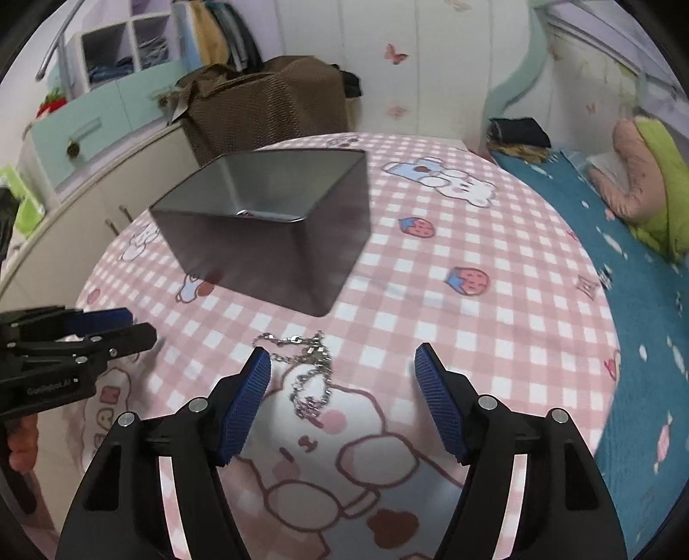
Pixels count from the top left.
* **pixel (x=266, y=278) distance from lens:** 15 centimetres
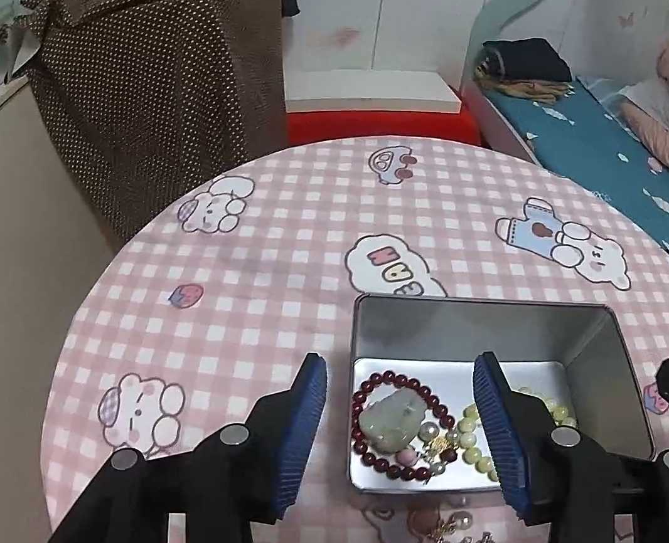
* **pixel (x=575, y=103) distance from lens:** 122 centimetres
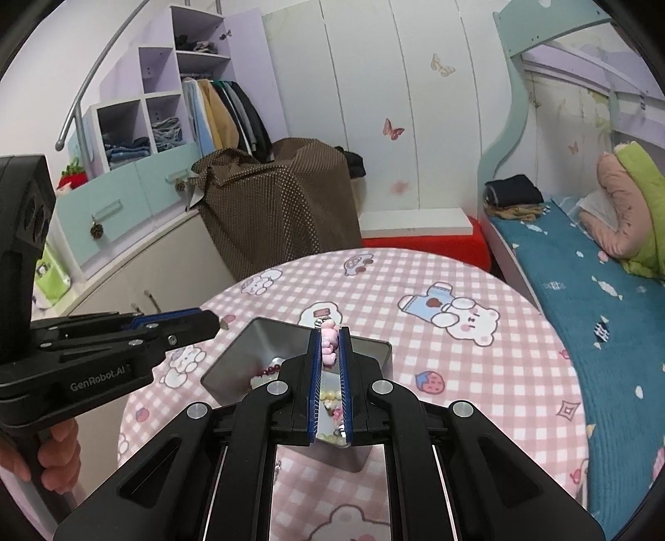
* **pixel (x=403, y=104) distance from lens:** 117 centimetres
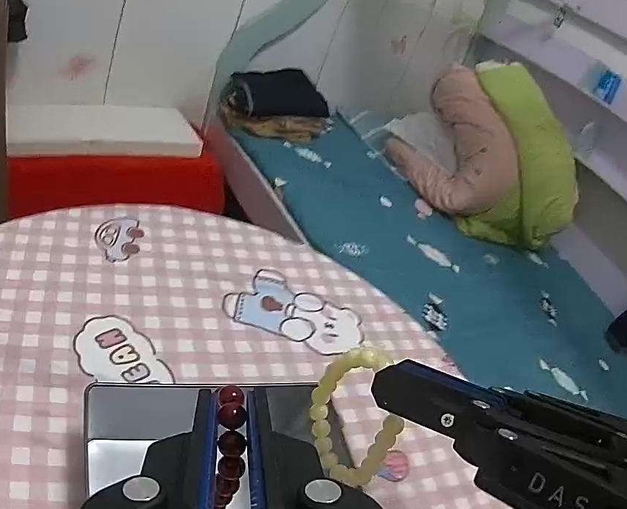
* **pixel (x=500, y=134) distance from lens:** 140 centimetres
